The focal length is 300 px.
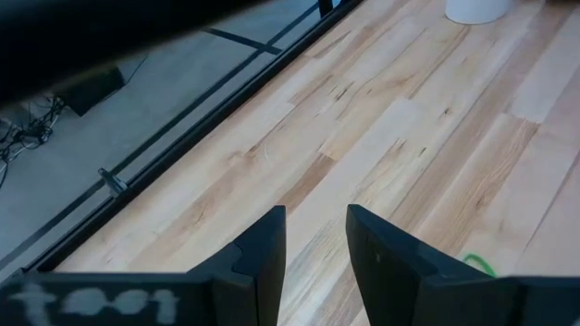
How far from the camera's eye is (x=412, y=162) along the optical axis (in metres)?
0.378

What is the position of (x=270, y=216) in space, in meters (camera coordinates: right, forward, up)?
(-0.006, 0.094, -0.017)

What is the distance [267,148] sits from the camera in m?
0.458

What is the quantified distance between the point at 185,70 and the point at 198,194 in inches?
91.04

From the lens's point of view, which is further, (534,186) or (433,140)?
(433,140)

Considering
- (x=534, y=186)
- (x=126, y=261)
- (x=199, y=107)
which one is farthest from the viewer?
(x=199, y=107)

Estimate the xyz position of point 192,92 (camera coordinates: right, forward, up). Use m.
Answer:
(-0.729, 2.257, 0.528)

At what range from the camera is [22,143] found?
95.47 inches

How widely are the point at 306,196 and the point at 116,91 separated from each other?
8.987 ft

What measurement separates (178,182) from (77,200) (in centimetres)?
181.5

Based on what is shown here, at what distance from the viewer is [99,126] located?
230.8 centimetres

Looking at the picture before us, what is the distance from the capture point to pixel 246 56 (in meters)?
2.374

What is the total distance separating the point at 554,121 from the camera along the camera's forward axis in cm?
36.1

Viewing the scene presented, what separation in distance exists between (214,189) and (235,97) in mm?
184

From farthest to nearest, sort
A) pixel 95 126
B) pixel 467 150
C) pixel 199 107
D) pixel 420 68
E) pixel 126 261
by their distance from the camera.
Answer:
pixel 95 126, pixel 199 107, pixel 420 68, pixel 126 261, pixel 467 150

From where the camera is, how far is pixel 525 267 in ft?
0.907

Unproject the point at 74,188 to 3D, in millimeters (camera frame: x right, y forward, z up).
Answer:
(-1401, 1934, -168)

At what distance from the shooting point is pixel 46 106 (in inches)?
103.42

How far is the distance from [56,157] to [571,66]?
276.8 centimetres

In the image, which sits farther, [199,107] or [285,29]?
[285,29]

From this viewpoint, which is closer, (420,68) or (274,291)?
(274,291)

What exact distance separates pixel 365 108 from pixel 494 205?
0.216 meters

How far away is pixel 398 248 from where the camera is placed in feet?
0.234
